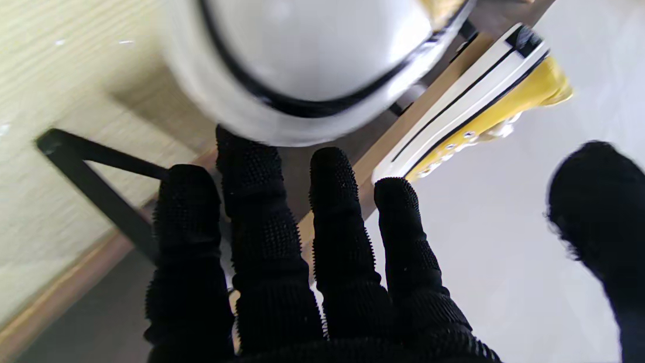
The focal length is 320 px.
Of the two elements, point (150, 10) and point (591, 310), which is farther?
point (591, 310)

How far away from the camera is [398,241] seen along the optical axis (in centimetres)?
11.8

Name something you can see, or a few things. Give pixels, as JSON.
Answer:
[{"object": "white toe cap", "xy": [302, 36]}]

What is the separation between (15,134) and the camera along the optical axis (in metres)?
0.192

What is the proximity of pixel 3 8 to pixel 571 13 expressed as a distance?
76.0 cm

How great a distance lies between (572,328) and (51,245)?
23.93 inches

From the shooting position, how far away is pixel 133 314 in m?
0.392

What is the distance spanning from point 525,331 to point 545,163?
24.5 cm

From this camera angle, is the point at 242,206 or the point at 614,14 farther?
the point at 614,14

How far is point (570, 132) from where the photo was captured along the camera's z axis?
48.2cm

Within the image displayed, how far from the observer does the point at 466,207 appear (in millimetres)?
450

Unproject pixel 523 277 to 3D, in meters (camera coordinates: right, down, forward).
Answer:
(0.277, 0.132, 0.426)

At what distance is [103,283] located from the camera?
40.2 cm

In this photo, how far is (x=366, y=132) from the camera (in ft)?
1.543

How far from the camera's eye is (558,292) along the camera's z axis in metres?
0.420

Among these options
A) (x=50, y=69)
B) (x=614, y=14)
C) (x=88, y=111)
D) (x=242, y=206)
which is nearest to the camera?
(x=242, y=206)

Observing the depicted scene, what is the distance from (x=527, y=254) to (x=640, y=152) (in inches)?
10.84

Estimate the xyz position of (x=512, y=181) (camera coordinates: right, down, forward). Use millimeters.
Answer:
(284, 0, 460)
